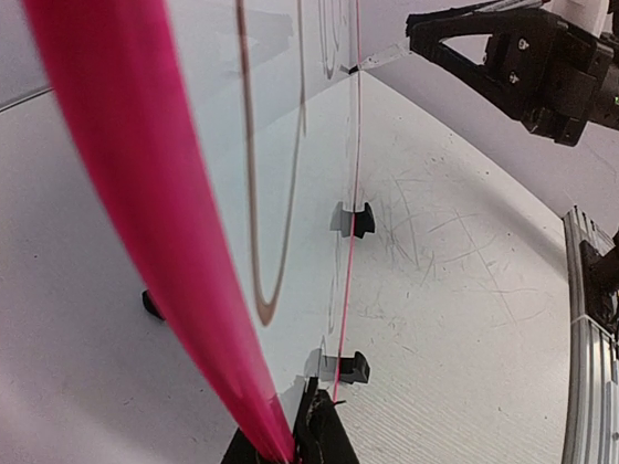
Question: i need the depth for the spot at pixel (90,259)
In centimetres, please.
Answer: 25.5 cm.

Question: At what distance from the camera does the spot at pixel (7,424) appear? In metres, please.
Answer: 0.159 m.

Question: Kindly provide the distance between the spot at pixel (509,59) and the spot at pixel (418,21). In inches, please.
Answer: 2.2 in.

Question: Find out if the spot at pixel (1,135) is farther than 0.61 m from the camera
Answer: No.

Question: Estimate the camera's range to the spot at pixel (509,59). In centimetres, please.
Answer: 17.7 cm.

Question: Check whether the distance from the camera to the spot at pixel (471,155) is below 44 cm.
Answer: No.

